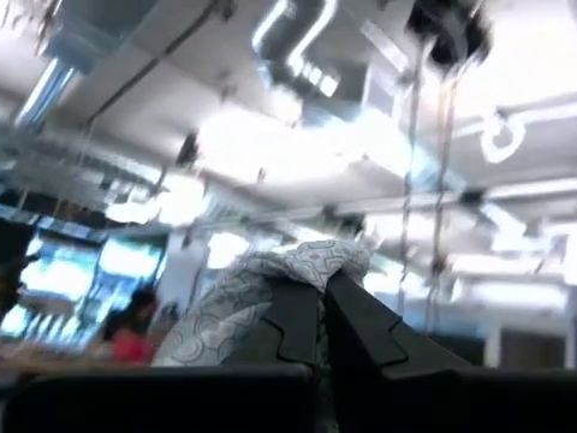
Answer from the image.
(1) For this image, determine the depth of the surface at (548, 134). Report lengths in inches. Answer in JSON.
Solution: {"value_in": 110.4}
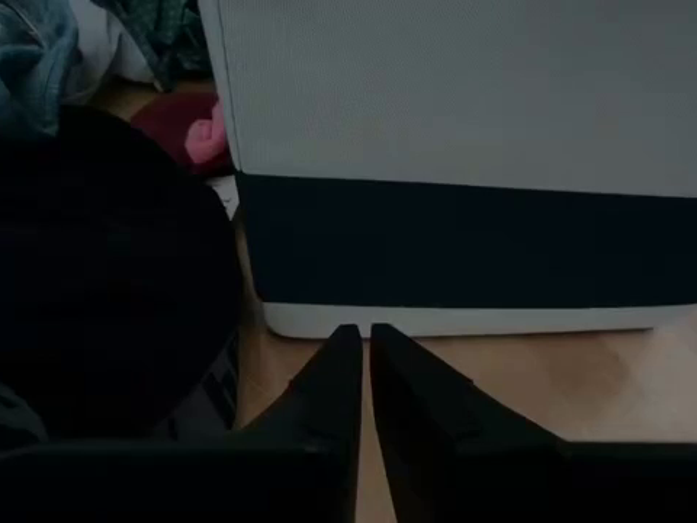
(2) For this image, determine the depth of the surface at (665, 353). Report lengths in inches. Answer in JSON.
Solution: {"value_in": 9.6}
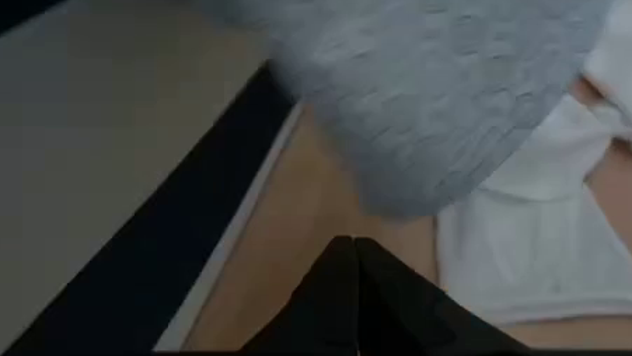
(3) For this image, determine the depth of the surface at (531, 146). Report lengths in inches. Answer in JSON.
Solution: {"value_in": 9.9}
